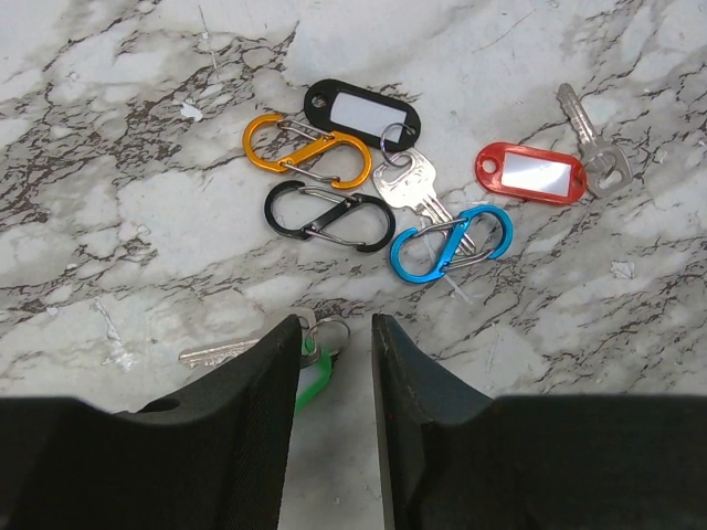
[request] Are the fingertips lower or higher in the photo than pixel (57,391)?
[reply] higher
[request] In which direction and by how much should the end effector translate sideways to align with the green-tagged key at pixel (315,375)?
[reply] left by 0.9 cm
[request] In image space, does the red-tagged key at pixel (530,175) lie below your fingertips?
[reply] no
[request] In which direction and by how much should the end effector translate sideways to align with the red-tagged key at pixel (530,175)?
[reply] right by 8.1 cm
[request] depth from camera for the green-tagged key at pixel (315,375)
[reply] 16.5 cm
